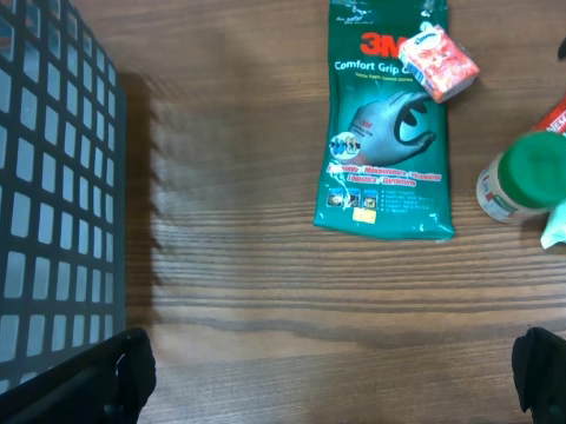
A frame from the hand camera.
What horizontal direction, left or right, takes the grey basket @ x=44, y=99 to the green-capped container @ x=533, y=176 in this picture?
A) right
B) left
A
Would the gripper's fingertips stop short of the grey basket @ x=44, y=99 on a forward move of 10 cm?
A) No
B) Yes
B
Which way does the grey basket @ x=44, y=99 have to go in the picture to reach the green-capped container @ x=533, y=176? Up or down?
A) up
B) down
B
